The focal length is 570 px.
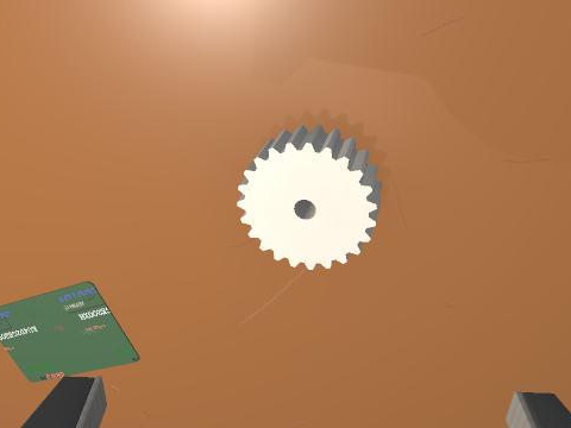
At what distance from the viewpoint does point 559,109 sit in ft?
0.656

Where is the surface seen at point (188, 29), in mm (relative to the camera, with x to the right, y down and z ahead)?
(-37, -71, 218)

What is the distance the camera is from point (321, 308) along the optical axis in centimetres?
26.5

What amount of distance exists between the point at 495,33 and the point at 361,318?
5.22 inches

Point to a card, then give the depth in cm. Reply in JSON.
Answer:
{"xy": [61, 333], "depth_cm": 31.5}

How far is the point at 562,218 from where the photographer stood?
0.218 m

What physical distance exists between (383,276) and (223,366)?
10.4 centimetres

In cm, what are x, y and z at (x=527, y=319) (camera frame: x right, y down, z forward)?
(10.1, 4.4, 24.1)

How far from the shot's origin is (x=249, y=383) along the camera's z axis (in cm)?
29.9

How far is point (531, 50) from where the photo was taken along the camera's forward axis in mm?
193

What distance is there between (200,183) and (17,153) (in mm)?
92

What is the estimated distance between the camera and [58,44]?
0.234 metres

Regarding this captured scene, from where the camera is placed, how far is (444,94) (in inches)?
8.14

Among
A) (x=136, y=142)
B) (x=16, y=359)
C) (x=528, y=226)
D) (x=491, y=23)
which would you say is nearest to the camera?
(x=491, y=23)

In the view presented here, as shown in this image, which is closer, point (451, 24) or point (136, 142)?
point (451, 24)

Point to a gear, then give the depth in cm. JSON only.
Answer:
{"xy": [315, 181], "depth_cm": 21.2}

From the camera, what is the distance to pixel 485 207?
22.3cm

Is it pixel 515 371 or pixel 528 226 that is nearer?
pixel 528 226

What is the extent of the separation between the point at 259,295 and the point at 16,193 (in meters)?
0.130
